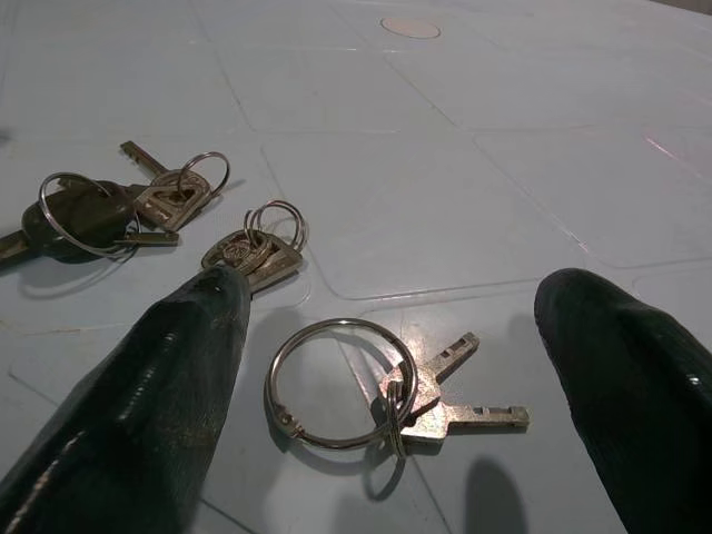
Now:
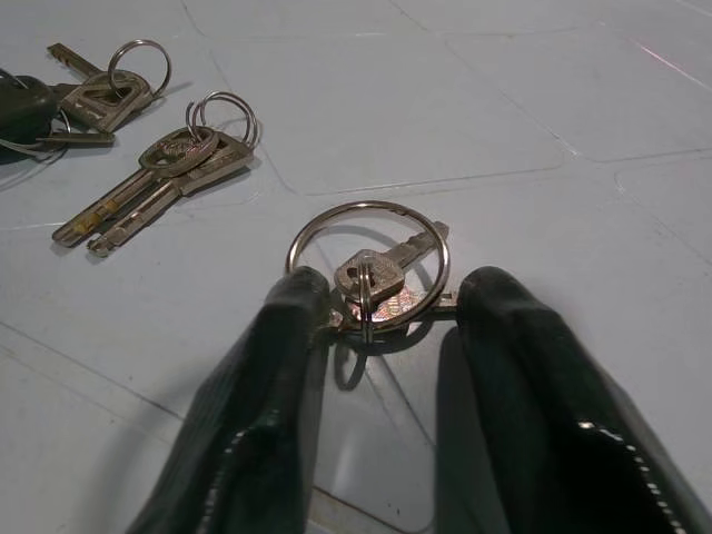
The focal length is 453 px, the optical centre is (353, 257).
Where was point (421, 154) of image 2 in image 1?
[452, 258]
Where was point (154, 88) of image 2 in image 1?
[213, 187]
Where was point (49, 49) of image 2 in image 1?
[122, 146]
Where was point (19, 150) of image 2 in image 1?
[99, 254]
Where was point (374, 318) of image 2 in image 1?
[412, 432]
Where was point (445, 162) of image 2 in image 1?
[474, 268]
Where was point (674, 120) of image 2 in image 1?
[688, 224]
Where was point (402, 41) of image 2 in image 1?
[433, 138]
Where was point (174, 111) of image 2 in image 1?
[230, 211]
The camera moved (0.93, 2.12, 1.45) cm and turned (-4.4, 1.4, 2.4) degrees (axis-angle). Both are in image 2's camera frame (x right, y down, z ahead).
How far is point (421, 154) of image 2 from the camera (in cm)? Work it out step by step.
Match in image 1: (452, 258)
Lens distortion: small
With the camera's turn undone = (452, 258) rotated by (4.4, -1.4, -2.4) degrees = (440, 219)
Parallax in y = 219 − 154 = 65 px
Pixels from centre = 219 − 257 = -38 px
Depth = (focal length × move down − pixels from centre × move ahead) ÷ parallax = (453 × 2.12 − (-38) × 1.45) ÷ 65 = (960.36 − (-55.1)) ÷ 65 = 1015.46 ÷ 65 = 15.6 cm
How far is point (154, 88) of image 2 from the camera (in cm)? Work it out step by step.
Match in image 1: (213, 187)
Lens distortion: small
With the camera's turn undone = (213, 187) rotated by (4.4, -1.4, -2.4) degrees = (195, 157)
Parallax in y = 157 − 88 = 69 px
Pixels from centre = 157 − 257 = -100 px
Depth = (focal length × move down − pixels from centre × move ahead) ÷ parallax = (453 × 2.12 − (-100) × 1.45) ÷ 69 = (960.36 − (-145)) ÷ 69 = 1105.36 ÷ 69 = 16.0 cm
